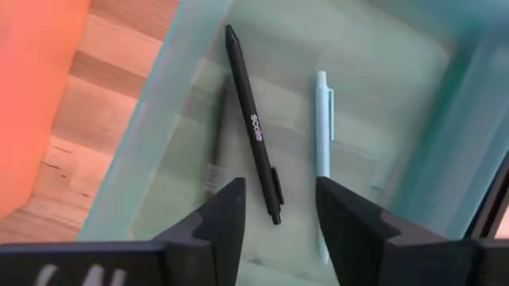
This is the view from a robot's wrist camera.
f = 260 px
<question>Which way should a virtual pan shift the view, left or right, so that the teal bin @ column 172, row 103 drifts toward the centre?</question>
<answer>left</answer>
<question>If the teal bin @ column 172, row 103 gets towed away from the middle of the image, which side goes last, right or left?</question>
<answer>right</answer>
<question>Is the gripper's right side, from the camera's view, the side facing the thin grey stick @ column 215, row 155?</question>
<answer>no</answer>
